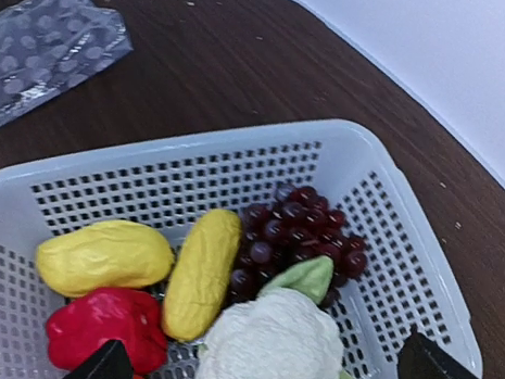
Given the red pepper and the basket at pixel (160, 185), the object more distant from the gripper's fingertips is the basket.
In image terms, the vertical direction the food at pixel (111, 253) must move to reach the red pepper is down.
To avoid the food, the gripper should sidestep right.
